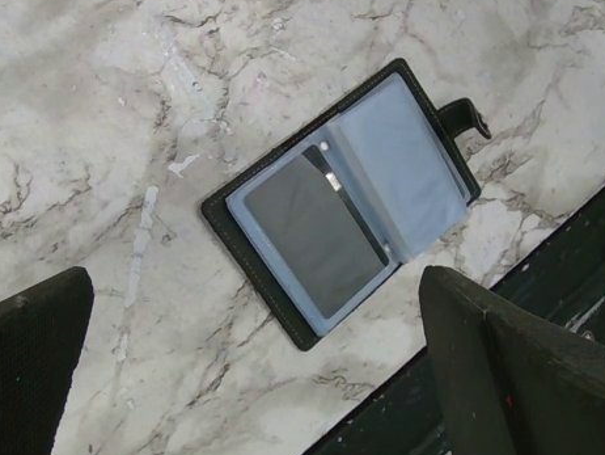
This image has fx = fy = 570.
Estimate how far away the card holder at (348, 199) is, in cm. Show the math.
Physical span ≈ 9.9 cm
Edges: (309, 124), (409, 258)
Apparent span = √((409 - 309)² + (258 - 124)²) = 167 px
Distance from the camera = focal length · physical span / apparent span = 570 · 9.9 / 167 = 33.8 cm
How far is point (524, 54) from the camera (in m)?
0.389
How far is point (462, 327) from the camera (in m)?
0.117
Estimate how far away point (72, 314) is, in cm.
13.4
